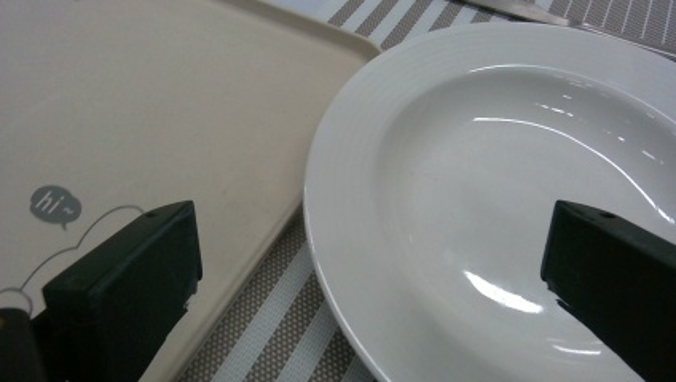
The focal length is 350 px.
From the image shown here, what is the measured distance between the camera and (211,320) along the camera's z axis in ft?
0.48

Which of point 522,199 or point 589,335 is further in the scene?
point 522,199

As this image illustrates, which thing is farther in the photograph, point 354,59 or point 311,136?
point 354,59

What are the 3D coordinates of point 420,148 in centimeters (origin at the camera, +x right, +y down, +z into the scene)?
(4.3, -2.2, 18.2)

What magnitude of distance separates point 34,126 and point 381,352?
234mm

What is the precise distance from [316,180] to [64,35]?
0.23m

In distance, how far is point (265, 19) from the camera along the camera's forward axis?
0.25 m

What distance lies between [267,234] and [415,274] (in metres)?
0.07

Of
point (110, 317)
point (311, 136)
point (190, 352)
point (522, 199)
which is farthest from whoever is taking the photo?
point (311, 136)

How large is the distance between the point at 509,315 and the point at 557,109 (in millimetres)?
117

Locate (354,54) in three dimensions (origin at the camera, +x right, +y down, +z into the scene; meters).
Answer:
(0.011, -0.090, 0.228)

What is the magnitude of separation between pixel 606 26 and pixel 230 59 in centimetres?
26.4

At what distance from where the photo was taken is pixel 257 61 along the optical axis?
9.06 inches

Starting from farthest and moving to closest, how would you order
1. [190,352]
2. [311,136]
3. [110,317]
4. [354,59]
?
[354,59] → [311,136] → [190,352] → [110,317]

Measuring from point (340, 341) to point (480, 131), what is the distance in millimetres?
132

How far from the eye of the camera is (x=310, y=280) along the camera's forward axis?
0.16 meters

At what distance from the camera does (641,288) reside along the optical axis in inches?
2.62

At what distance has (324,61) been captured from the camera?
0.749ft

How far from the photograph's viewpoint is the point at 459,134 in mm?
189

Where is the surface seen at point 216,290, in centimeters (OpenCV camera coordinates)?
(-5.5, 4.5, 15.6)

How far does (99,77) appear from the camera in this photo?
8.83 inches

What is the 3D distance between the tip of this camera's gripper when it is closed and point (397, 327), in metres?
0.04

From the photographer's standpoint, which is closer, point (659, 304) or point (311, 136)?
point (659, 304)

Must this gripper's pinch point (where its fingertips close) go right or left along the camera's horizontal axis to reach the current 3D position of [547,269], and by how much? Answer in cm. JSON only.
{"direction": "right", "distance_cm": 4.5}

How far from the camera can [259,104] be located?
0.21 meters

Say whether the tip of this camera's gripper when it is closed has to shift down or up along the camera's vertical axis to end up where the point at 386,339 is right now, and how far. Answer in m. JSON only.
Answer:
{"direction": "down", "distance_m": 0.045}

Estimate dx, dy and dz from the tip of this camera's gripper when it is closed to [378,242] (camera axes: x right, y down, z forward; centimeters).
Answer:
(0.8, 1.5, 2.8)
